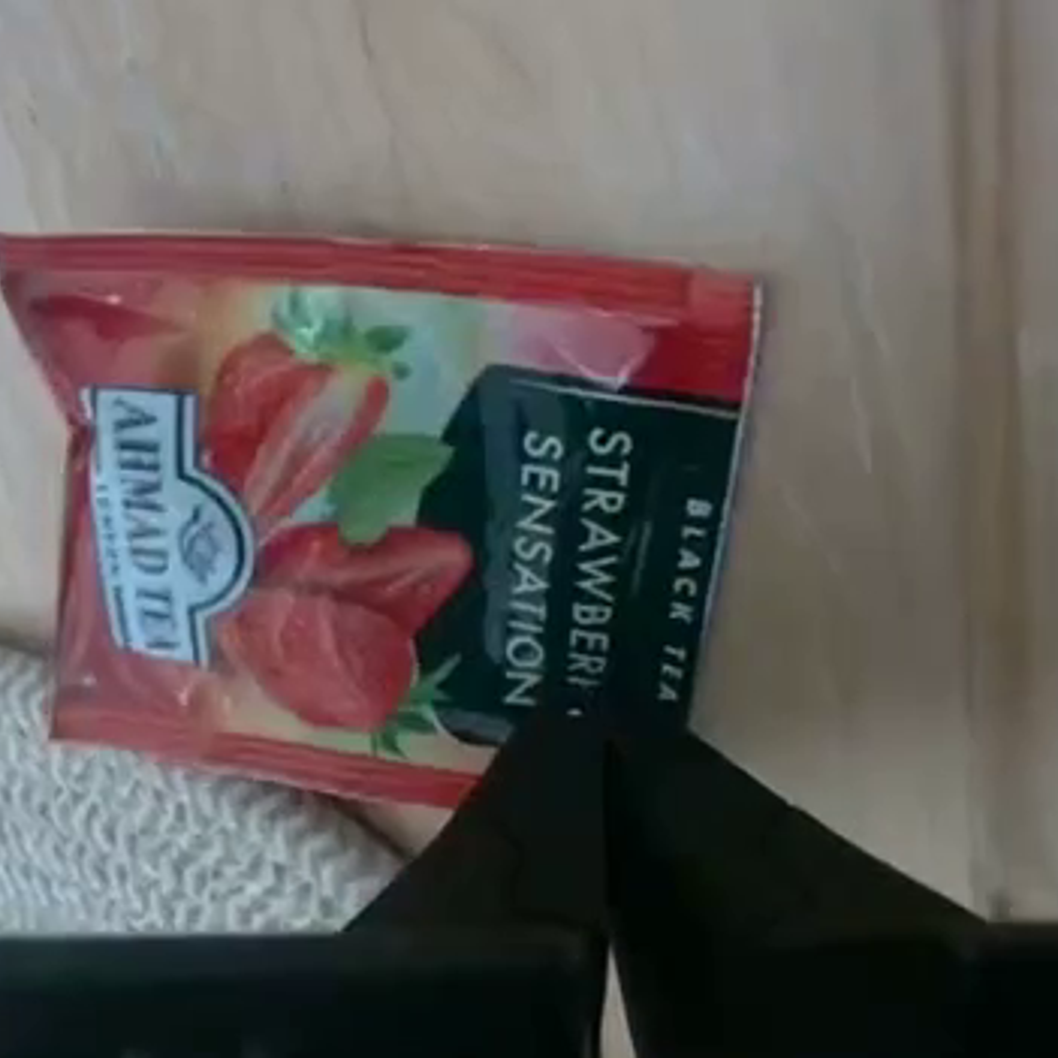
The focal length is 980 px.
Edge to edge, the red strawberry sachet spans 7 centimeters.
